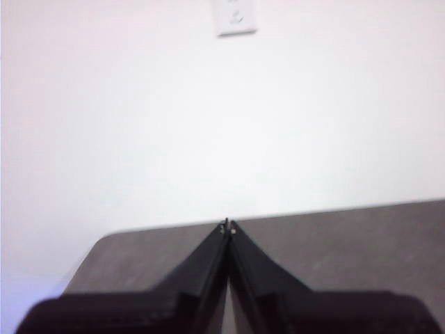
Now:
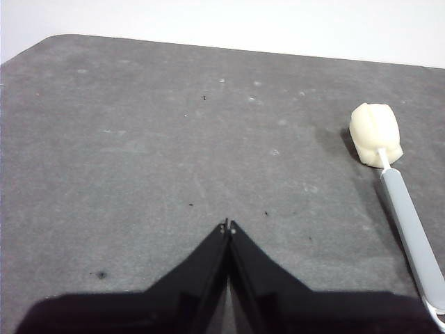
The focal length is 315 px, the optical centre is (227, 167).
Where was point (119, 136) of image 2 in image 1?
out of view
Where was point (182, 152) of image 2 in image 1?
out of view
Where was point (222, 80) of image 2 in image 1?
hidden
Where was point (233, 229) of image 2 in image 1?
on the gripper
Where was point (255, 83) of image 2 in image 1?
hidden
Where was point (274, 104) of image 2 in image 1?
hidden
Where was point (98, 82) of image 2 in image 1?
hidden
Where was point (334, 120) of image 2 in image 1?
hidden
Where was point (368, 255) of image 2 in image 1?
out of view
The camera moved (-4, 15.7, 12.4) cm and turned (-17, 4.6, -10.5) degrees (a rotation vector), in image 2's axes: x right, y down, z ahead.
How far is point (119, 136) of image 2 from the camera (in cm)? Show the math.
Same point in image 1: out of view, so can't triangulate
Estimated depth ≈ 37.9 cm
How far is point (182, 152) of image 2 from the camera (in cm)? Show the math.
Same point in image 1: out of view, so can't triangulate
Estimated depth ≈ 36.5 cm
